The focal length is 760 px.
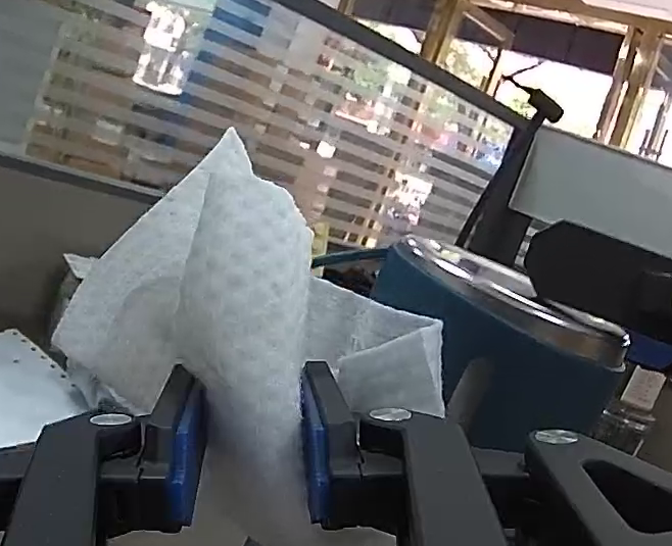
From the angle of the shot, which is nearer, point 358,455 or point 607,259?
point 358,455

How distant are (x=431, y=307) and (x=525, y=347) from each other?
0.02 meters

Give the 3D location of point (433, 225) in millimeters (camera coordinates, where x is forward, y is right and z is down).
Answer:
(870, 112, -54)

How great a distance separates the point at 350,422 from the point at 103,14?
50.9 cm

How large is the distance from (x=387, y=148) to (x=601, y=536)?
723mm

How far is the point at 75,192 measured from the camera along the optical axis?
0.57 metres

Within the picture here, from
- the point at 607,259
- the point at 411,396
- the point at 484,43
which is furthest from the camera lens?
the point at 484,43

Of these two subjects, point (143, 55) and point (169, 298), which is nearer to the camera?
point (169, 298)

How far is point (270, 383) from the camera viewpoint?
123mm

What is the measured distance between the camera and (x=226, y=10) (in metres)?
0.60

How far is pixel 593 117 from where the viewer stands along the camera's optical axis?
4336 mm

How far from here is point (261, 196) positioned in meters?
0.13

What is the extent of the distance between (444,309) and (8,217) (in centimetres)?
48.3

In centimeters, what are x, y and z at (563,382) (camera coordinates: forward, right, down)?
(14.3, 4.4, 2.1)

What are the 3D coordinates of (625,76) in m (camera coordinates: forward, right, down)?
(4.131, 1.710, -1.111)

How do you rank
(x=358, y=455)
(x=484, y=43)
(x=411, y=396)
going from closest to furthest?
(x=358, y=455) < (x=411, y=396) < (x=484, y=43)

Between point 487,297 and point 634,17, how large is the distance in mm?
4498

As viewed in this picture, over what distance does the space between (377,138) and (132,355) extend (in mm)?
648

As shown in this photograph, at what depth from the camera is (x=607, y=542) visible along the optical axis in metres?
0.07

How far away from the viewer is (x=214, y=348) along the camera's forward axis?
0.398 ft

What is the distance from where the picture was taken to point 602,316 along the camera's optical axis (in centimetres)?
15.9

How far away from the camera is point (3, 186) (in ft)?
1.75

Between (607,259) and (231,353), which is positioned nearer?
(231,353)
